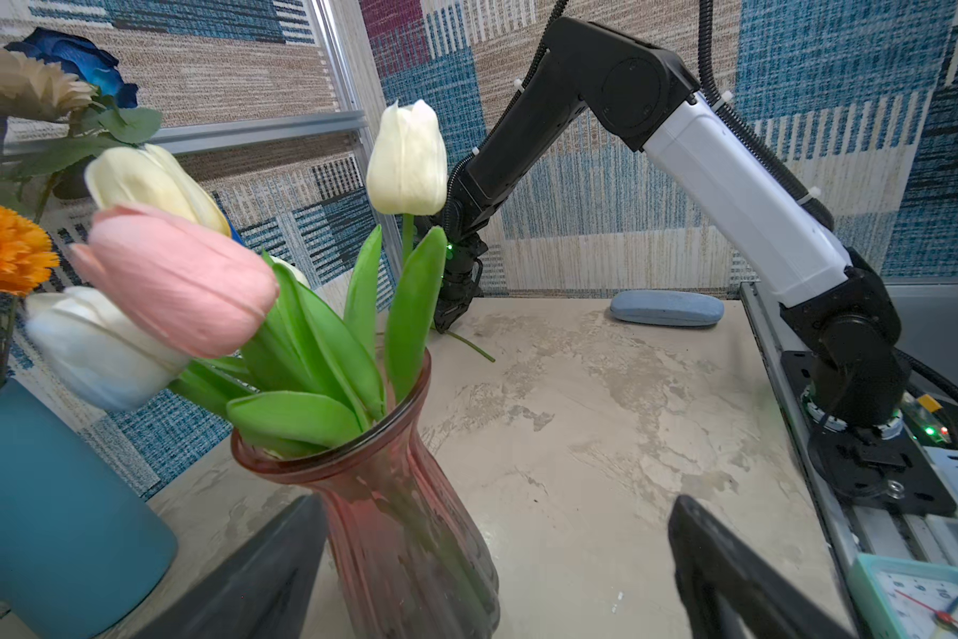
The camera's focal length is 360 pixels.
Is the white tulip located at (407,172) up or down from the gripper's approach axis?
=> up
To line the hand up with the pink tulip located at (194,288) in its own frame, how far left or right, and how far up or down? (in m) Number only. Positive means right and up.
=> [-0.078, 0.050]
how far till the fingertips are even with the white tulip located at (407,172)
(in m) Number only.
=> 0.089
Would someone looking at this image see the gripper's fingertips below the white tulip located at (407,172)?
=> yes
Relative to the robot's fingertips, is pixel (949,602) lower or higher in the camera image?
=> lower
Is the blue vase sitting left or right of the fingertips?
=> left
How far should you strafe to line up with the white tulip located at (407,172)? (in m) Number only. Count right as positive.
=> -0.032
